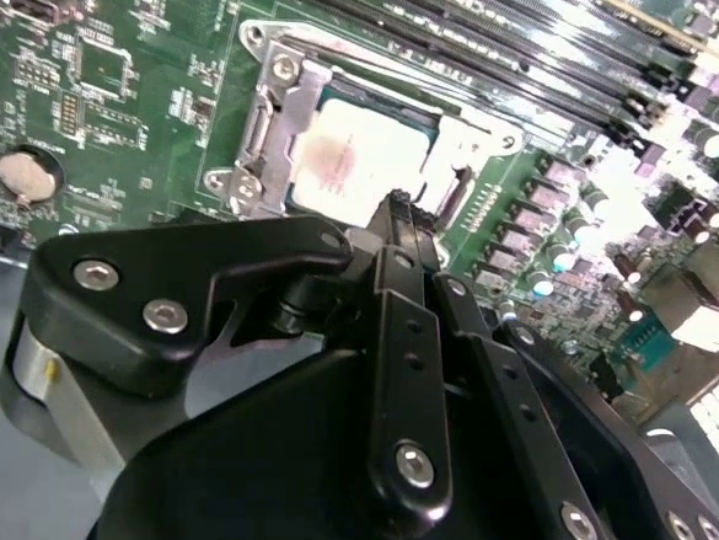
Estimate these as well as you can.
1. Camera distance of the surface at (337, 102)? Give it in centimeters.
15.9 cm
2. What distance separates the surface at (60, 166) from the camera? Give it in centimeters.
18.3 cm
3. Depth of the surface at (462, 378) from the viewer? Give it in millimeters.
96 mm
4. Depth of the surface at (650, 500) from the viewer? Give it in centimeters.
8.0 cm
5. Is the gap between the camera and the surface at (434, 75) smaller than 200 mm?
yes
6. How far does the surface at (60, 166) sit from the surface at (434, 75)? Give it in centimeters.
14.2 cm
